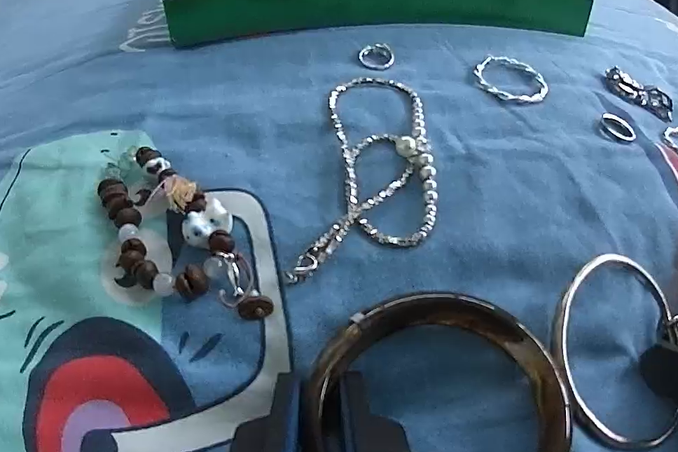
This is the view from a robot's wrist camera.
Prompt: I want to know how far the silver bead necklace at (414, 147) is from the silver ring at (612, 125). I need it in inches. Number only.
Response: 4.7

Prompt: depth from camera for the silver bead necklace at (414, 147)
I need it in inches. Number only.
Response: 6.3

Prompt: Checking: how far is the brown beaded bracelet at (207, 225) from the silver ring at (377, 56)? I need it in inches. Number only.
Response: 5.5

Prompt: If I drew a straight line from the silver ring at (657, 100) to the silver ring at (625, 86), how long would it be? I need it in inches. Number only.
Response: 1.0

